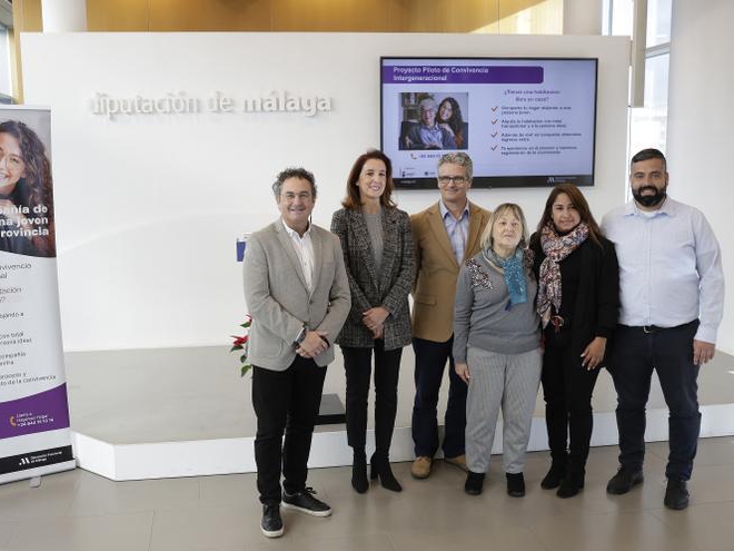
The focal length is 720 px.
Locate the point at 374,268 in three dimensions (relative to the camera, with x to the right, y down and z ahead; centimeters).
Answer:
(3, -3, 330)

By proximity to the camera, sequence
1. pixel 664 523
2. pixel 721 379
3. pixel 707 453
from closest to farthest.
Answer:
1. pixel 664 523
2. pixel 707 453
3. pixel 721 379

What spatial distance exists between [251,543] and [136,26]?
6383 millimetres

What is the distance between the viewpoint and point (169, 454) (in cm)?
365

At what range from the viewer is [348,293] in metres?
3.11

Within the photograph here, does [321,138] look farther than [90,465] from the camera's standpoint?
Yes

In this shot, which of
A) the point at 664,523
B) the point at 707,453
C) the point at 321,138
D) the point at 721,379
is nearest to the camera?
the point at 664,523

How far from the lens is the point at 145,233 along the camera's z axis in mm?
5728

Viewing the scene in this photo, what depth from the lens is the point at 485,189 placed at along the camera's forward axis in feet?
20.0

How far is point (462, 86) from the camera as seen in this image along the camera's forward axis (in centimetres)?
587

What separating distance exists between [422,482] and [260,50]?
3652mm

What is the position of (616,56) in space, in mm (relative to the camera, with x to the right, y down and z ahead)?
(2072, -1822, 6137)

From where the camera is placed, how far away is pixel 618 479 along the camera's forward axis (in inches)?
139

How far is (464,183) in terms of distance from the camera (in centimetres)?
340

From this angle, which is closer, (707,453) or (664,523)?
(664,523)

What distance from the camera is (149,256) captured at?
5.76 meters

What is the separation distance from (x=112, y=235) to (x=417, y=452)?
324 cm

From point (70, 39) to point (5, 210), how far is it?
8.25 feet

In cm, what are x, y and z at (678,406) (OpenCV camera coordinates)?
(140, 59, 334)

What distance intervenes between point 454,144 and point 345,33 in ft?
4.06

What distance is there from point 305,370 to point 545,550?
1219 mm

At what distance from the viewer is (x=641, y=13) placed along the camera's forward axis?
6139mm

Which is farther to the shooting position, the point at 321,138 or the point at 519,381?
the point at 321,138
